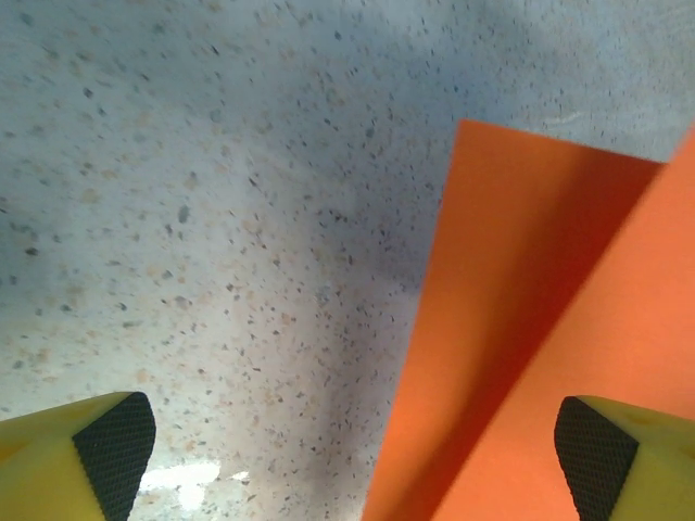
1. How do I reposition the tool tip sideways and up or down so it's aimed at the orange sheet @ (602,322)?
65 millimeters right, 9 millimeters up
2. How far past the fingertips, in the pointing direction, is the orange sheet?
24 millimeters
